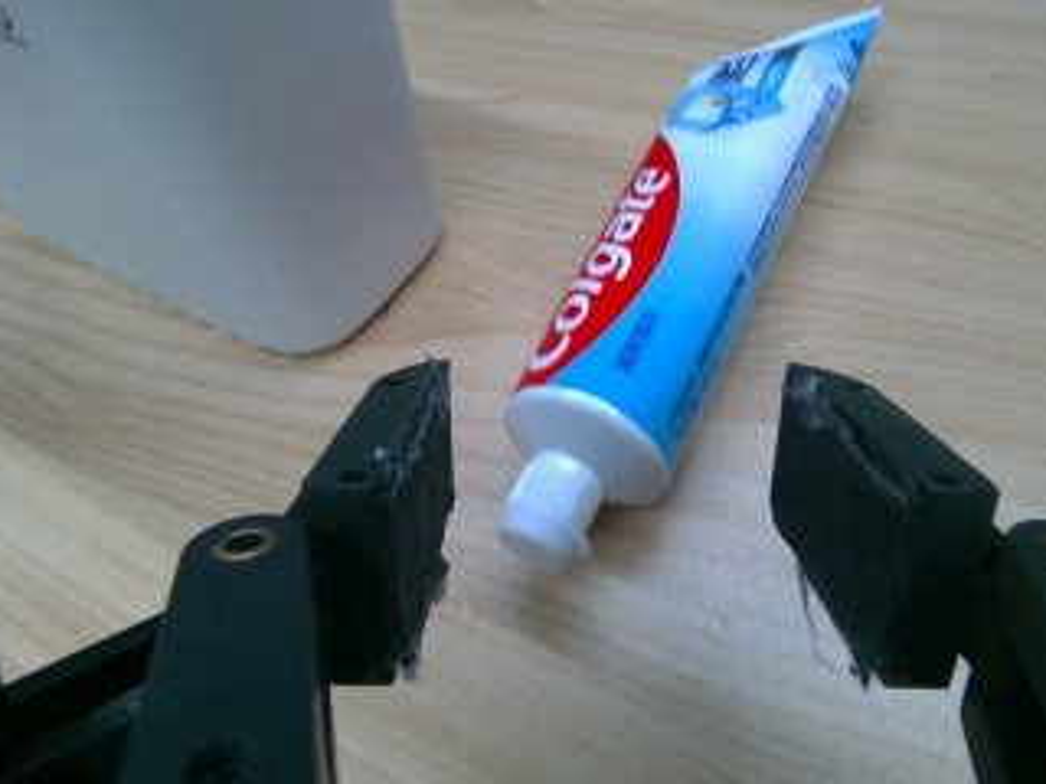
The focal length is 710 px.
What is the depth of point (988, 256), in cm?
19.9
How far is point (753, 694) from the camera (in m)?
0.139
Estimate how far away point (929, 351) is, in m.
0.182
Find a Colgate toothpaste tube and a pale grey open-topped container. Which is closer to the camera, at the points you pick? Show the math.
Colgate toothpaste tube: at (701, 246), depth ~ 16.1 cm
Pale grey open-topped container: at (197, 148), depth ~ 13.7 cm
Compare the depths: 13.7 < 16.1
Closer: pale grey open-topped container
